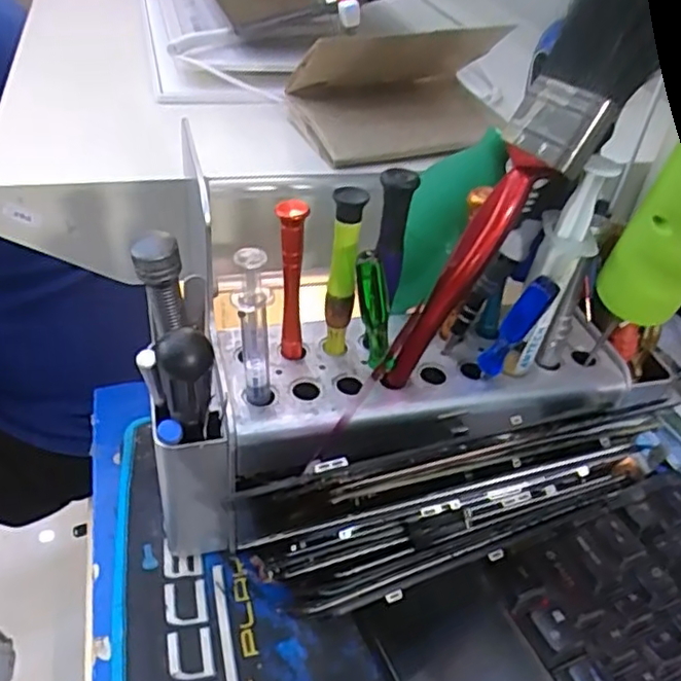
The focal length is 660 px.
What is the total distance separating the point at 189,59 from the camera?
50.7cm

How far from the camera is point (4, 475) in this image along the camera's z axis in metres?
0.78

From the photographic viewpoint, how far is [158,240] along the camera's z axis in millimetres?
268

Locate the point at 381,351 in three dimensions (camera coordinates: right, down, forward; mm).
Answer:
(18, 5, 301)

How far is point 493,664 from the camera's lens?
0.913 feet

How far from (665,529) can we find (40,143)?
679mm

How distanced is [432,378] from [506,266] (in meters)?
0.06

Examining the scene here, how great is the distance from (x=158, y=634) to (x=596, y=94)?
286mm

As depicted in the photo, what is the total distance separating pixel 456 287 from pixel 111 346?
1.961 feet

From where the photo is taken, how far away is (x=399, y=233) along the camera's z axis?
0.29 m

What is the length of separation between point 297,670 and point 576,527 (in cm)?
14.7

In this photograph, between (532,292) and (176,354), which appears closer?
(176,354)

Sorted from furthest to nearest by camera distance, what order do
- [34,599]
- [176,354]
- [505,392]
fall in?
[34,599]
[505,392]
[176,354]

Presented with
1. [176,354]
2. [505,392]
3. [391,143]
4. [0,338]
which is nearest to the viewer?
[176,354]

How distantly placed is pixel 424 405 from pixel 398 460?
3.0 centimetres

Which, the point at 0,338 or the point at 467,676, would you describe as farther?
the point at 0,338

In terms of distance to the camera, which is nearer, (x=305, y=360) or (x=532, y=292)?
(x=532, y=292)

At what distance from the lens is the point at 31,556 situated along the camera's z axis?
46.93 inches

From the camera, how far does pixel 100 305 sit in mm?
758

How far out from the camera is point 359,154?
41.4 centimetres

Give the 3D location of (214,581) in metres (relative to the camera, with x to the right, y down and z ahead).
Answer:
(-0.060, 0.115, 0.317)

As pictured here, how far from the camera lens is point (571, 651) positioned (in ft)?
0.90

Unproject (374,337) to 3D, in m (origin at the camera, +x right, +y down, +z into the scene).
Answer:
(0.015, -0.001, 0.296)
